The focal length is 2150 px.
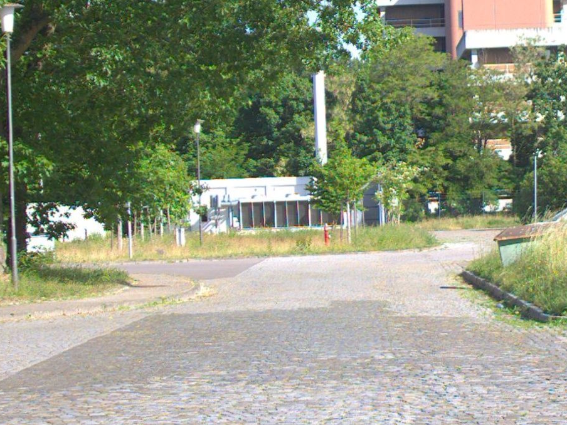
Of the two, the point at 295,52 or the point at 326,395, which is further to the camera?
the point at 295,52

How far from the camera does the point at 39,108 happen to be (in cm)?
4451

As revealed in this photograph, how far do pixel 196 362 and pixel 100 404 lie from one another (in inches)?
197

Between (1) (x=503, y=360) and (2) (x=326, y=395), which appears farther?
(1) (x=503, y=360)

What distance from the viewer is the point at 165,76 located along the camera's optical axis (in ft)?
145

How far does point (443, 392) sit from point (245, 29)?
28.0 meters

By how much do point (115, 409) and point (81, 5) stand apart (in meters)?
26.9

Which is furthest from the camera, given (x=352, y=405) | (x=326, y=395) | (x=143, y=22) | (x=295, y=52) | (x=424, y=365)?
(x=143, y=22)

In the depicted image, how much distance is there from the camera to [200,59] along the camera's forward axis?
46255mm

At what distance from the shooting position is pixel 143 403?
1734 cm

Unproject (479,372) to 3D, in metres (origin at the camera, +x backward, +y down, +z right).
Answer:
(-20.18, 1.50, 1.85)

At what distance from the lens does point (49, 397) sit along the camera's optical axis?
60.0ft

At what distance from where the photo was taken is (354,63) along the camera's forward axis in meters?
43.7

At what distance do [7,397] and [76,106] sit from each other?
2717 cm

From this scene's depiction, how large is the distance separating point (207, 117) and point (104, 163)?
343cm

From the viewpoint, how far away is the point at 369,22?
43.6 meters

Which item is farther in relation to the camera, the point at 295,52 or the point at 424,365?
the point at 295,52

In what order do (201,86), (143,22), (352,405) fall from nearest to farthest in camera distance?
(352,405)
(201,86)
(143,22)

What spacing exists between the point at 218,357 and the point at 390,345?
2602mm

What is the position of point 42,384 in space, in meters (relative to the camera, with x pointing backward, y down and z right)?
(-19.82, 1.58, -2.22)

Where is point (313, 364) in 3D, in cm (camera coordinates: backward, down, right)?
(-2173, 153, 31)

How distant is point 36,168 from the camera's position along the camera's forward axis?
43741 mm

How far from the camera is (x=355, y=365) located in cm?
2168
